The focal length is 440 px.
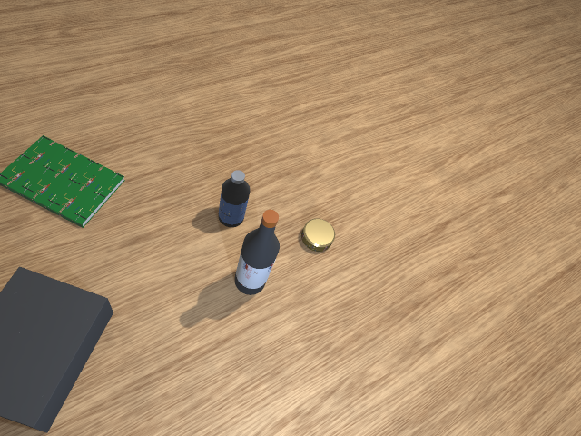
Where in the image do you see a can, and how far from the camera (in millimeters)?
(318, 234), 1121 millimeters

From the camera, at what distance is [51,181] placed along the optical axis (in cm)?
106.4

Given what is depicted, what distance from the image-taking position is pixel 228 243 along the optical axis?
109.4 cm

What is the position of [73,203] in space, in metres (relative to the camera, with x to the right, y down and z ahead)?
(-0.520, -0.036, 1.047)

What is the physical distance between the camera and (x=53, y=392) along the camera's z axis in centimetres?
77.1

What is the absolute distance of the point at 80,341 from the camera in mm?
823

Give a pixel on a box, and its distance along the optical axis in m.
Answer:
(44,344), 0.808 m

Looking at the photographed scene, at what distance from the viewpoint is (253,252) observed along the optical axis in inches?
34.30

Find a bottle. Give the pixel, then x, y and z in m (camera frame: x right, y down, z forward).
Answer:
(233,200), at (-0.132, -0.041, 1.014)

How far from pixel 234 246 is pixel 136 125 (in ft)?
1.508

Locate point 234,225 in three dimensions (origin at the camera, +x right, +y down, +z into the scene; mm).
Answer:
(-143, 20, 1115)

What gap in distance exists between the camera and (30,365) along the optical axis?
2.577 feet

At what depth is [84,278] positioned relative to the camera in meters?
0.977

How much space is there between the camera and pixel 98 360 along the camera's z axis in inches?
35.32

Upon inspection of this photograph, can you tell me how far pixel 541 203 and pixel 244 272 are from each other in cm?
102.4

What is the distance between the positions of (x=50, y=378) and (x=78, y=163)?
0.546 m

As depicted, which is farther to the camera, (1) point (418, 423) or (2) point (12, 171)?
(2) point (12, 171)

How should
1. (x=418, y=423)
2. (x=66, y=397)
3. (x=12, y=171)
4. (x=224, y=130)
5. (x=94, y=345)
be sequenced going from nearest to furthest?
(x=66, y=397) → (x=94, y=345) → (x=418, y=423) → (x=12, y=171) → (x=224, y=130)

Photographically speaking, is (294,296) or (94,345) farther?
(294,296)

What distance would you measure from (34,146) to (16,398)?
0.628 meters
